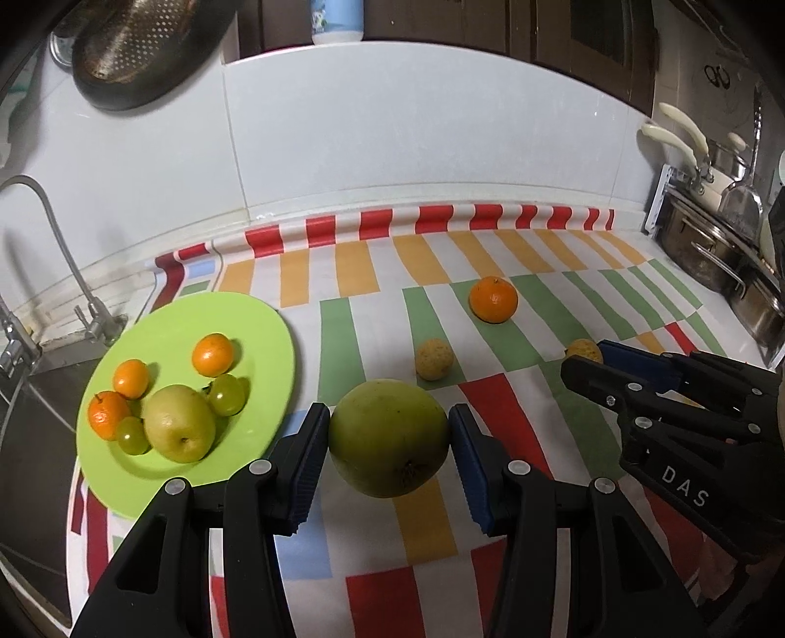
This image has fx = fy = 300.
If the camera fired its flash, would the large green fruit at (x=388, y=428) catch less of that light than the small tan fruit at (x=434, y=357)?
no

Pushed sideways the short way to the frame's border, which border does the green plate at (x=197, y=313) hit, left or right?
left

